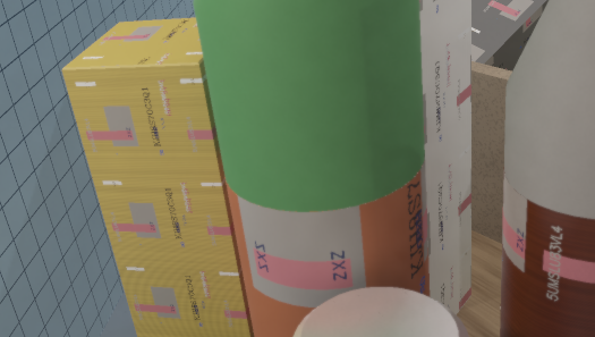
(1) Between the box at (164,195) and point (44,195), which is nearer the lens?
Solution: the box at (164,195)
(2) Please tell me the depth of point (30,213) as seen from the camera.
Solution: 68.9 cm
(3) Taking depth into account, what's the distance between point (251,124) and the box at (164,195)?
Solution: 10.0 cm
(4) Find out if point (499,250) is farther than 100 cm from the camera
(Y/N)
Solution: N
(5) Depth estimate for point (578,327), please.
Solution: 31.3 cm
